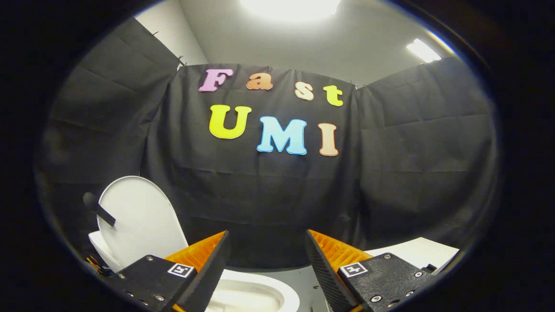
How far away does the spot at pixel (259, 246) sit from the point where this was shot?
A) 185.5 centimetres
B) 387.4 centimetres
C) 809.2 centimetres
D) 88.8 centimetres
D) 88.8 centimetres
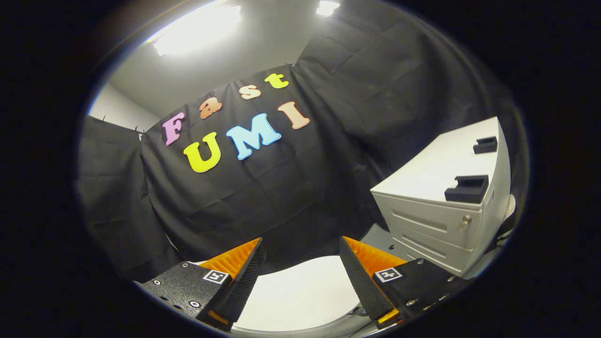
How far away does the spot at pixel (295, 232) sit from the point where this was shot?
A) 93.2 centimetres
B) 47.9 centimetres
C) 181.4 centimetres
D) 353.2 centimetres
A) 93.2 centimetres
